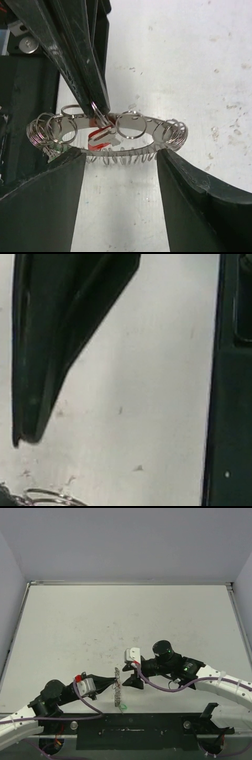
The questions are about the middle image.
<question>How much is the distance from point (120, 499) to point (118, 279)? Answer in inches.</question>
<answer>~7.2 inches</answer>
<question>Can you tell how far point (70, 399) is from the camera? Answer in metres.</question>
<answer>Somewhere near 0.394 metres.</answer>
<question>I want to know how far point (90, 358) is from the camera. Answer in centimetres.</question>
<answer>That's 42.5 centimetres.</answer>
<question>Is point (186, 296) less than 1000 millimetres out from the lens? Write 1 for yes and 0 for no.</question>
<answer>1</answer>
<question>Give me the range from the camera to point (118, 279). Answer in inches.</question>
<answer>Close to 7.5 inches.</answer>
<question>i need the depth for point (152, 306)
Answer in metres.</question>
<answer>Estimated at 0.472 metres.</answer>
